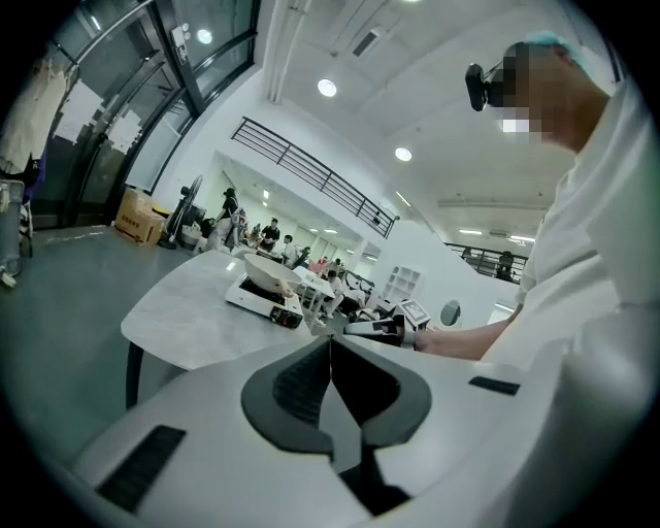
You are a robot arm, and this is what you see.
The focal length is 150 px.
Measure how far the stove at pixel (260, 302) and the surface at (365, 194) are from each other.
5.37 m
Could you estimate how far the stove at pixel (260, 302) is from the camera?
0.59 m
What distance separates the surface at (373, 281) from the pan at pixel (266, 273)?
4.66 m
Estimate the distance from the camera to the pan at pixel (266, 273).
0.58 m
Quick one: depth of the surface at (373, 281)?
4.90 m
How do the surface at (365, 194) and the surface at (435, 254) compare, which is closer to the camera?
the surface at (435, 254)
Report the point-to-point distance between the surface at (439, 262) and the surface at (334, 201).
3.42 m
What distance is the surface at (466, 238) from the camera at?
6.39 m
